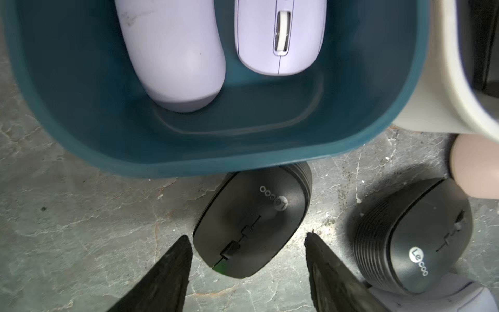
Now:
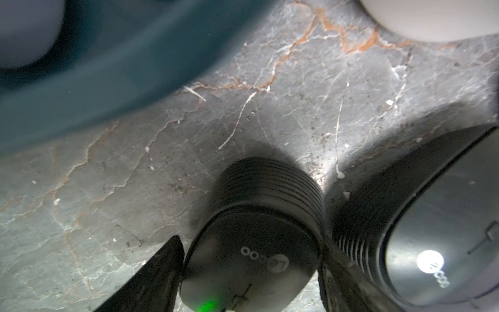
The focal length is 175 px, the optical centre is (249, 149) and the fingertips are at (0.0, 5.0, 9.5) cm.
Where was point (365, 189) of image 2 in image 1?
[373, 209]
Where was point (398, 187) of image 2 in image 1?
[394, 207]
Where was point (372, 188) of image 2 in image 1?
[378, 208]
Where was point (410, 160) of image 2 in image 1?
[400, 193]
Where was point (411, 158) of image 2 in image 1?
[400, 192]
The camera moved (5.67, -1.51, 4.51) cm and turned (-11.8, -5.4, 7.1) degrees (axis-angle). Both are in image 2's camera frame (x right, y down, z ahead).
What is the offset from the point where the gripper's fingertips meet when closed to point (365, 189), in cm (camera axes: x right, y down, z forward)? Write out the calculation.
In image 1: (373, 209)
Lens distortion: small
With the camera's turn undone = (373, 209) rotated by (11.8, 5.4, -7.1) degrees = (398, 157)
Parallax in x = 398 - 365 = 33 px
Pixels from centre = 398 - 249 = 149 px
Depth = (focal length × move right - pixels from centre × move ahead) / parallax = (175 × 5.67 - 149 × 4.51) / 33 = (992.25 - 671.99) / 33 = 320.26 / 33 = 9.7 cm
Right of the camera = (x - centre x) × depth / focal length = (365 - 249) × 9.7 / 175 = 6.4 cm
Down from the camera = (y - centre y) × depth / focal length = (189 - 149) × 9.7 / 175 = 2.2 cm
From the fingertips = (right, down, depth) - fingertips = (6.4, 2.2, 9.7) - (0.0, 5.0, 9.5) = (6.4, -2.8, 0.2) cm
Between the fingers? no
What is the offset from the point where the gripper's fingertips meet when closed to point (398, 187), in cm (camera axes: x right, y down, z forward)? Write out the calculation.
In image 1: (394, 207)
Lens distortion: small, but non-square pixels can throw off triangulation
Depth by eye ≈ 7.6 cm
Right of the camera = (x - centre x) × depth / focal length = (398 - 249) × 7.6 / 175 = 6.5 cm
Down from the camera = (y - centre y) × depth / focal length = (187 - 149) × 7.6 / 175 = 1.7 cm
From the fingertips = (right, down, depth) - fingertips = (6.5, 1.7, 7.6) - (0.0, 5.0, 9.5) = (6.5, -3.3, -1.9) cm
Between the fingers? no
